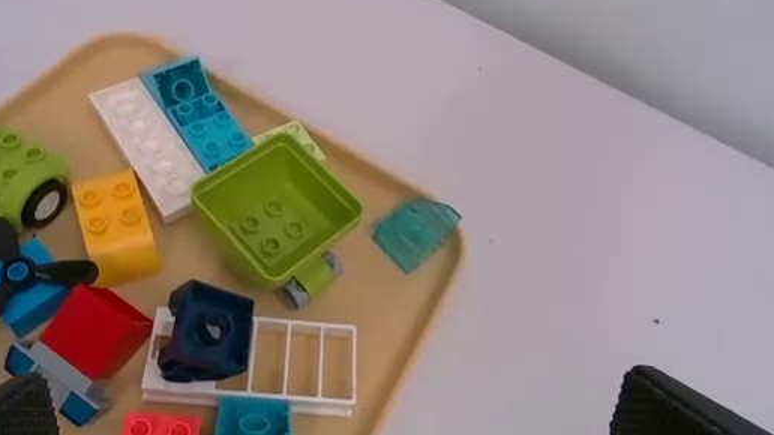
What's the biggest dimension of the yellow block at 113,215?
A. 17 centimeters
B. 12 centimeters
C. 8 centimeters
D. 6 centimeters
D. 6 centimeters
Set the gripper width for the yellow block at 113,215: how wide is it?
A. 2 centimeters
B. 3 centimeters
B. 3 centimeters
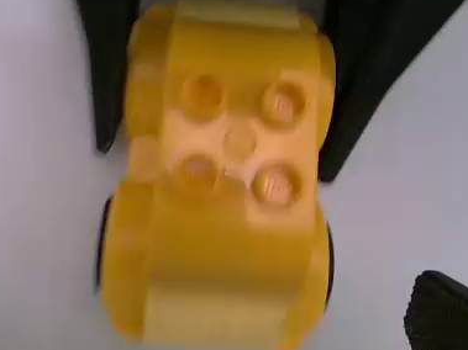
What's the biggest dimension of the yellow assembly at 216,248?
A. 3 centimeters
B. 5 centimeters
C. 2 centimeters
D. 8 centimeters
D. 8 centimeters
